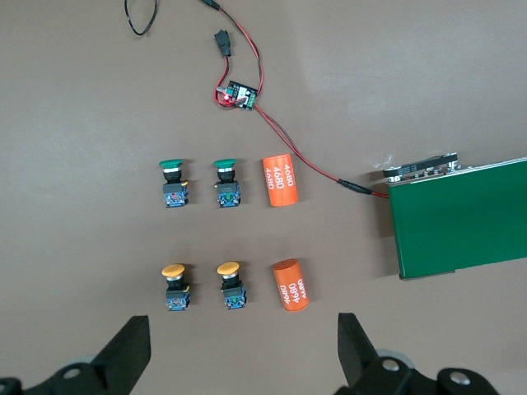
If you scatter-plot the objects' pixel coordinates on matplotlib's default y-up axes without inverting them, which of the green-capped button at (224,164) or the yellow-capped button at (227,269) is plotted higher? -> the yellow-capped button
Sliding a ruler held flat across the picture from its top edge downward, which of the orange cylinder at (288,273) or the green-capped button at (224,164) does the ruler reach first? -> the green-capped button
